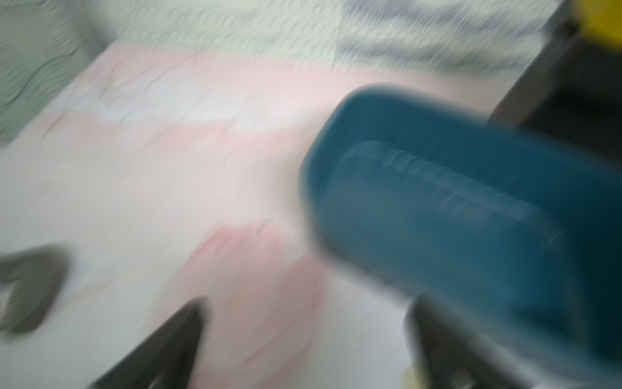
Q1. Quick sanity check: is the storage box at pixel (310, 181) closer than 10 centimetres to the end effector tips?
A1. Yes.

